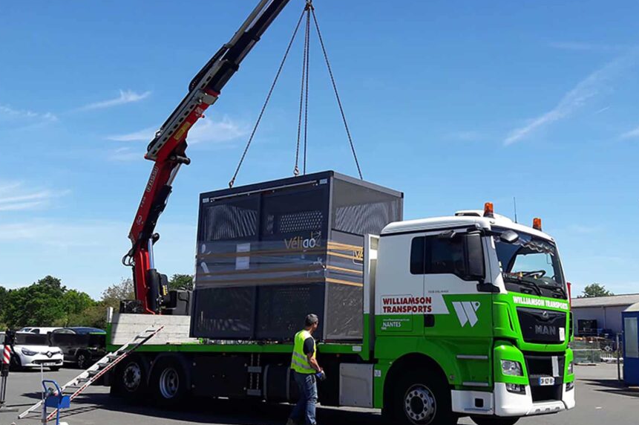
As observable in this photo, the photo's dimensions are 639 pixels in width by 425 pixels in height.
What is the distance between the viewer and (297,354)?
33.5 ft

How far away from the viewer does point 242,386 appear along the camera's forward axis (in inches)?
467

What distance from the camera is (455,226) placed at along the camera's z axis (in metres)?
9.79

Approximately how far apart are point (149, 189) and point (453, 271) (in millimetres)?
10411

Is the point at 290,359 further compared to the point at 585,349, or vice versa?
the point at 585,349

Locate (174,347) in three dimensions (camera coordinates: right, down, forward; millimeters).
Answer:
(-2700, 2500, 13019)

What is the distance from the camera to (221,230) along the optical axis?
12.9m

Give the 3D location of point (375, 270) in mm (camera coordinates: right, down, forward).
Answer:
(848, 878, 10798)

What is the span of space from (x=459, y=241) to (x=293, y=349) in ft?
10.1

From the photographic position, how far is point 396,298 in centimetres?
1021

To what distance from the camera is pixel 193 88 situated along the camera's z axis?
56.9ft

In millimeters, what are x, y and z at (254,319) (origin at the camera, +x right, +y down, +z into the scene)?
(-1103, 1830, 12012)

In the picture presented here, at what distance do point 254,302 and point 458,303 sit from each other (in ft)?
12.9

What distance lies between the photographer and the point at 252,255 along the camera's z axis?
1219 cm

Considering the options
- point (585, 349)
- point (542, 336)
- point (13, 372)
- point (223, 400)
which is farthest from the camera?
point (585, 349)

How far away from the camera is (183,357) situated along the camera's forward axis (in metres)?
12.9

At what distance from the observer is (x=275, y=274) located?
38.5 feet

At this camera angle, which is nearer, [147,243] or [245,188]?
[245,188]

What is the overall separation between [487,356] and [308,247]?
3.42 meters

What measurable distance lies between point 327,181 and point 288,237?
1.22 meters

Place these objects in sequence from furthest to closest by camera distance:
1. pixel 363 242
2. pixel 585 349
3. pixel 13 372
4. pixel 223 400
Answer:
pixel 585 349, pixel 13 372, pixel 223 400, pixel 363 242

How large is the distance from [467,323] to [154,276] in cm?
997

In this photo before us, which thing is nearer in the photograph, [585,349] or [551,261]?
[551,261]
